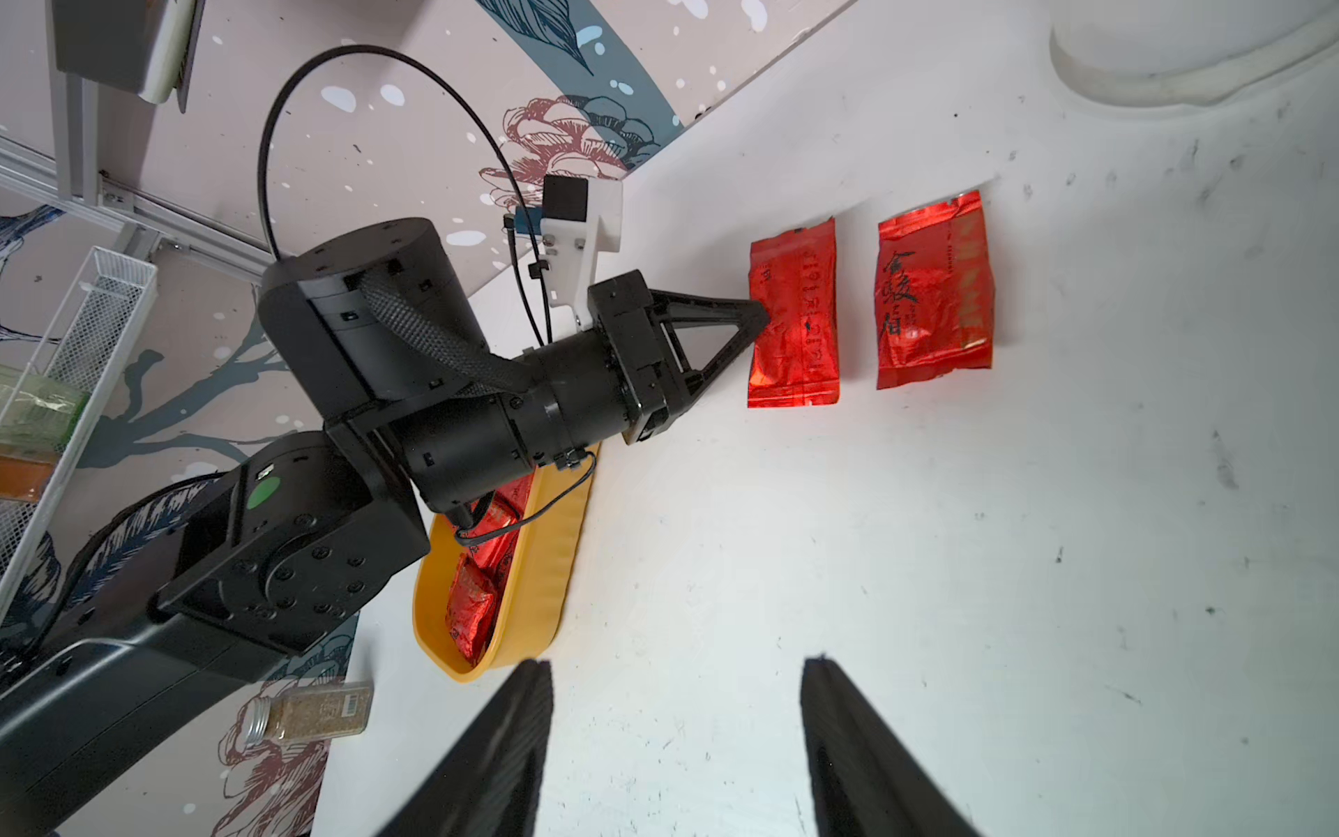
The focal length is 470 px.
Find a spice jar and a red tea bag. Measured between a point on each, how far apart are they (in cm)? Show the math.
Spice jar: at (314, 713), depth: about 54.7 cm
Red tea bag: at (932, 283), depth: about 25.0 cm
Offset in the image plane: about 68.0 cm
Depth offset = 54.7 - 25.0 = 29.7 cm
Total distance = sqrt(offset in the image plane^2 + depth offset^2) = sqrt(68.0^2 + 29.7^2) = 74.2 cm
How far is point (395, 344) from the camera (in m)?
0.18
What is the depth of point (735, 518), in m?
0.32
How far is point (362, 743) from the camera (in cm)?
57.5
